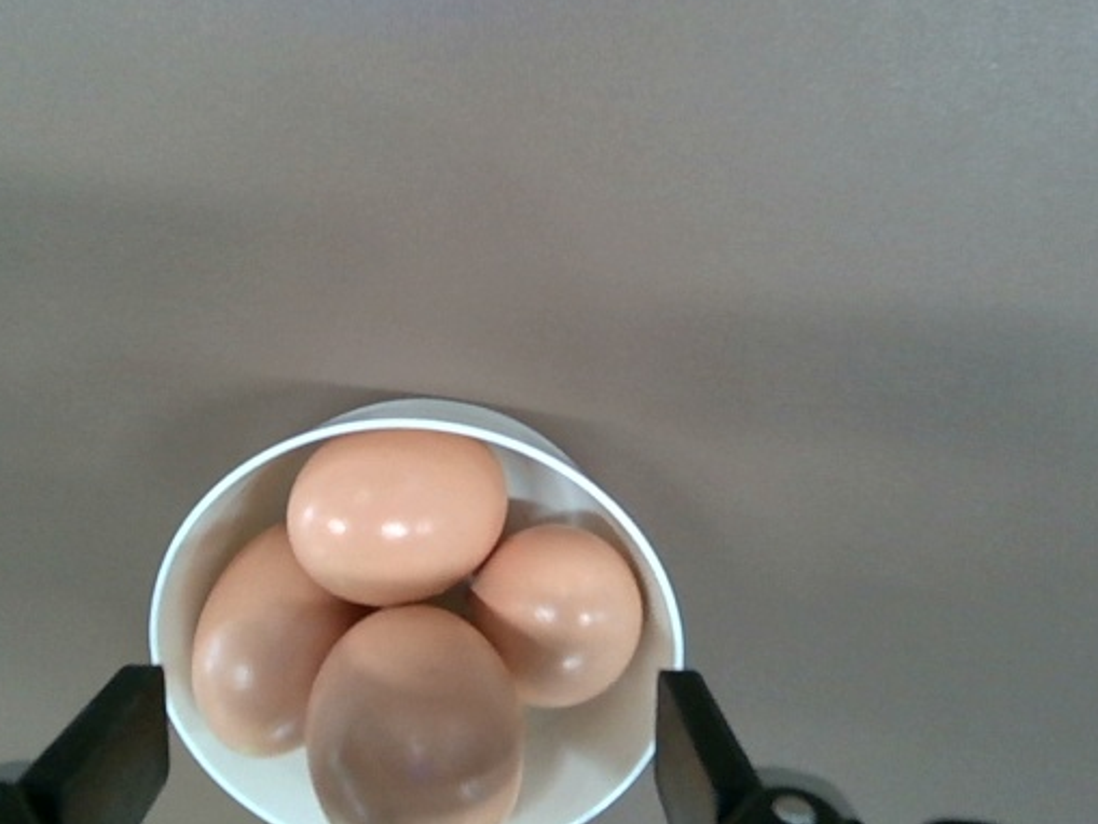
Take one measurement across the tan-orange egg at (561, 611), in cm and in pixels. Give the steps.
Physical size ≈ 3.9 cm
Edge pixels: (512, 536), (609, 683)
Size in the image = √((609 - 512)² + (683 - 536)²) = 176 px
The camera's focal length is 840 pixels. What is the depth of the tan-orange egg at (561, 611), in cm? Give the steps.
Distance from the camera = focal length · physical size / size in the image = 840 · 3.9 / 176 = 18.6 cm
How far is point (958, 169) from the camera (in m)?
0.191
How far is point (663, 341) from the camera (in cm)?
20.6
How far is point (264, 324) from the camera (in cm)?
20.9
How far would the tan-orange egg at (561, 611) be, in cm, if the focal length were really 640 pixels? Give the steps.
Distance from the camera = focal length · physical size / size in the image = 640 · 3.9 / 176 = 14.2 cm
